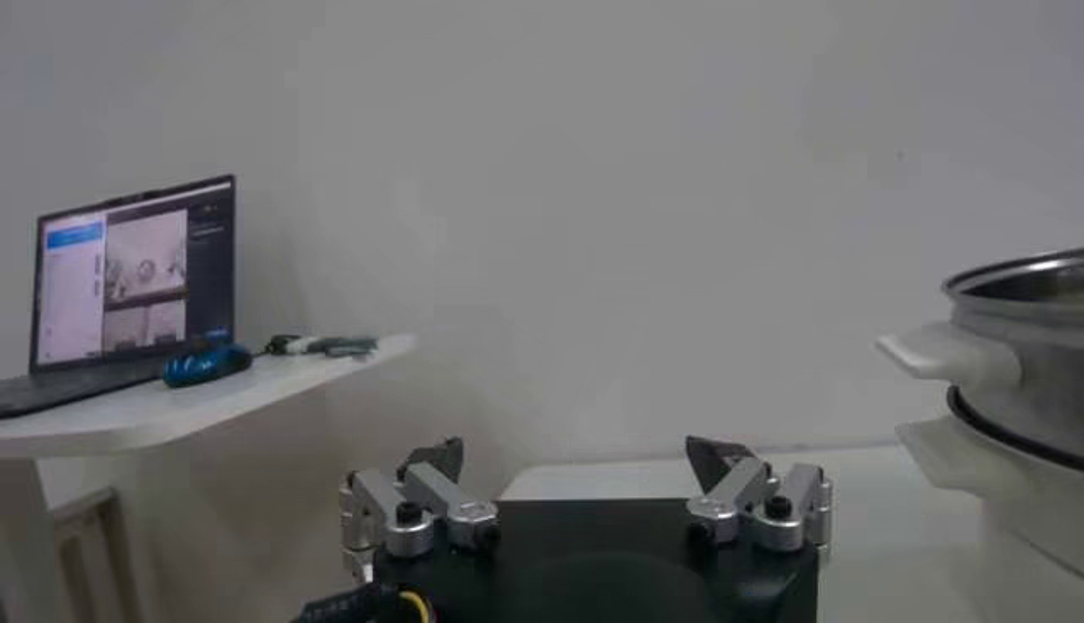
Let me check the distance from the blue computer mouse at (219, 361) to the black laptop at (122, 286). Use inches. 14.3
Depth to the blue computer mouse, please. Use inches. 19.8
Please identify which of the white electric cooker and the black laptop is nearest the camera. white electric cooker
